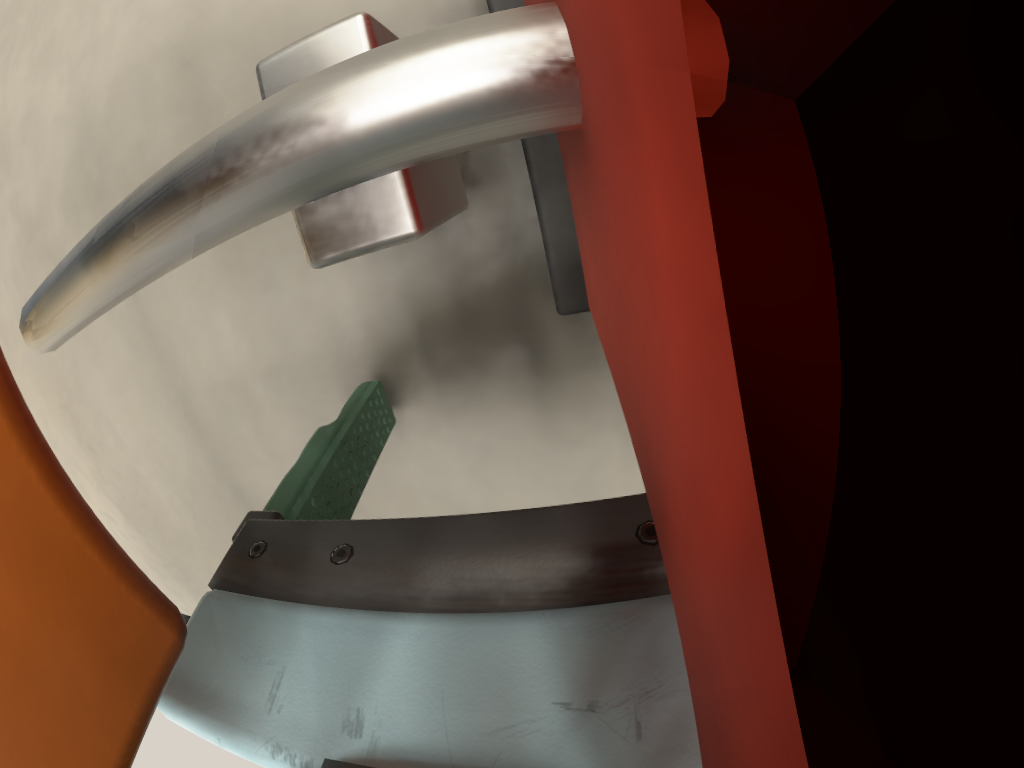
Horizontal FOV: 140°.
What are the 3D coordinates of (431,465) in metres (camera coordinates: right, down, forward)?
(-0.037, 0.037, 0.187)

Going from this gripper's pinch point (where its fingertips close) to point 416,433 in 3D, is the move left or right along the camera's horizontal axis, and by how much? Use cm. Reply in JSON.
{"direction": "left", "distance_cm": 4.7}

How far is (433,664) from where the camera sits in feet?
0.142

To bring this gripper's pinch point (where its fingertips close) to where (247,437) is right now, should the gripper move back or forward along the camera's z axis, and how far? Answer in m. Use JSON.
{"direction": "forward", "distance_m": 0.036}

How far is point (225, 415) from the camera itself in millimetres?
183

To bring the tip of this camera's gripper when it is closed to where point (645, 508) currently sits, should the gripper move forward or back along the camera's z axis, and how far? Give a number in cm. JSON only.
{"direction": "back", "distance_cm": 9.2}

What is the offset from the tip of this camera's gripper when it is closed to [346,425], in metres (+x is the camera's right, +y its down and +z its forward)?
(-0.060, 0.015, -0.023)

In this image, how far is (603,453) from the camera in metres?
0.178

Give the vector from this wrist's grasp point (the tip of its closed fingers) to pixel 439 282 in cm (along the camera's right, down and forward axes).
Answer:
(-3.2, -3.5, -0.7)

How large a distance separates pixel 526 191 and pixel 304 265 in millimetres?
88

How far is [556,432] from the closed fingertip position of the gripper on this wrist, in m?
0.033

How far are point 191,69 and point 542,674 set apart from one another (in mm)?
219

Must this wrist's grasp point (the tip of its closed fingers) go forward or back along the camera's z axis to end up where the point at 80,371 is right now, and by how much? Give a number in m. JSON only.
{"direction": "forward", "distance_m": 0.026}

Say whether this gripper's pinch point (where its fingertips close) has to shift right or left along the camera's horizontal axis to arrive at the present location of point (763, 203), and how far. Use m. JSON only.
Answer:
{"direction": "right", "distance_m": 0.025}

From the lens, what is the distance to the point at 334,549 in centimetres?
6.5

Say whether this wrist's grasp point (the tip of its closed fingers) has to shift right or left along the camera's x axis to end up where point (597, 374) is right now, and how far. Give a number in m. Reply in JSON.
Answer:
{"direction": "right", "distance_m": 0.027}

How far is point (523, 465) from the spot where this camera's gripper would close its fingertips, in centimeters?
4.9

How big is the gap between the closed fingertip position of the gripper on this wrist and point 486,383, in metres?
0.020

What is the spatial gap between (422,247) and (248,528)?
0.106 m

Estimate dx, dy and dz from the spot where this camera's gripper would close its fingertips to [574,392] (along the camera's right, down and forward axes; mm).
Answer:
(19, 5, 11)
